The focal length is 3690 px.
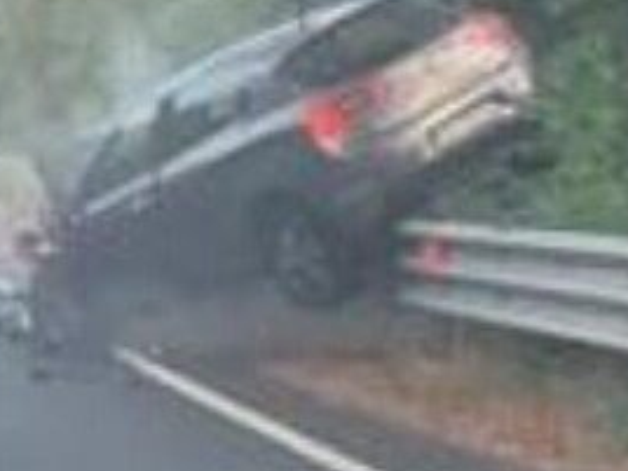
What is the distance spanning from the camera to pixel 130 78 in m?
50.1

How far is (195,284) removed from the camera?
22.0m

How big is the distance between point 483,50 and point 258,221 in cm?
164

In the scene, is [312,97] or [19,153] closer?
[312,97]

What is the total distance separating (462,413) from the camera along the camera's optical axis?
1773cm

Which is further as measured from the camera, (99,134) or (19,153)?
(19,153)

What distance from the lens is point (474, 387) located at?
18665 millimetres

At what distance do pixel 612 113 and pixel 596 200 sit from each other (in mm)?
1444

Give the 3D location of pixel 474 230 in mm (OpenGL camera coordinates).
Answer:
(843, 25, -19403)

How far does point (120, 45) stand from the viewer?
57.7 meters

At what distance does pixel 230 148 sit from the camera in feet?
70.7

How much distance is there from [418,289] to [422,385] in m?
1.53

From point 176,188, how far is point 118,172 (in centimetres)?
68

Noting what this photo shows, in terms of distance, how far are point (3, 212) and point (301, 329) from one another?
31.7 meters

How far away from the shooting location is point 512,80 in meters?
21.4

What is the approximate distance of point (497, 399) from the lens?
18156 mm

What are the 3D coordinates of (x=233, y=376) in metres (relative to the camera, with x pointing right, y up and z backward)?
(-0.44, -0.77, -20.15)

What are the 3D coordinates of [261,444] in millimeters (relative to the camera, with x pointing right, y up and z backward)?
(-228, -901, -15964)

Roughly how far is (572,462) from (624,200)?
3.63 m

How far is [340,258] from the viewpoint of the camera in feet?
69.4
